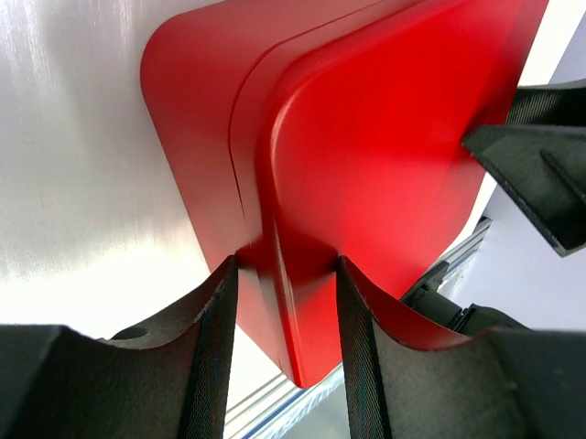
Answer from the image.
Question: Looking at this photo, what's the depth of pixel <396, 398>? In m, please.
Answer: 0.030 m or so.

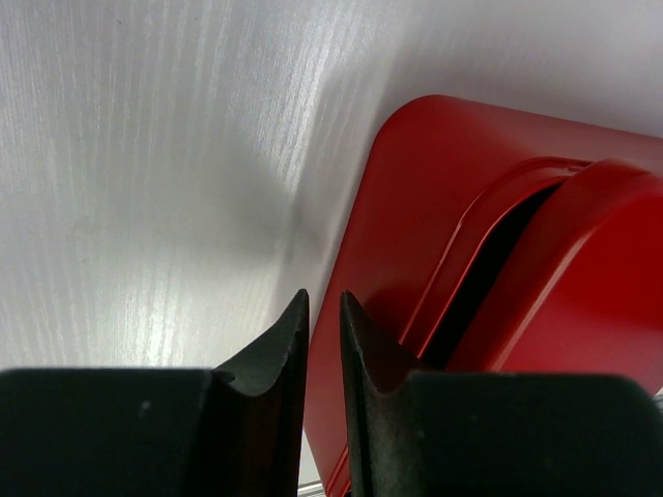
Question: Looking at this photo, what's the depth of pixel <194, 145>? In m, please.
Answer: 0.121 m or so.

